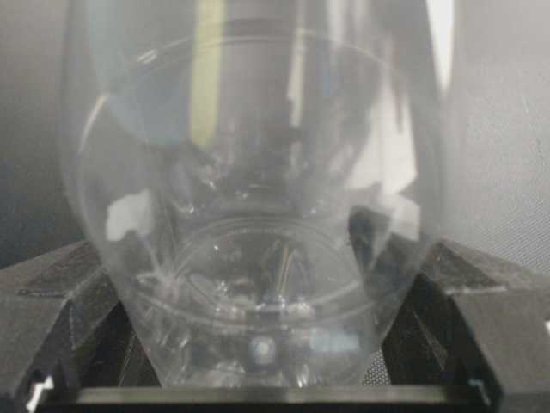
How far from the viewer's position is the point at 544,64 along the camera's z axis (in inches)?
7.64

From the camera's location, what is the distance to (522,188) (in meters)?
0.165

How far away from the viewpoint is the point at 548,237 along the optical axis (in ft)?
0.508

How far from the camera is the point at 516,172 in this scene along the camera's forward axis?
6.61 inches

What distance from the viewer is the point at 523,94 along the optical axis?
186mm

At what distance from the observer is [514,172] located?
0.168 m
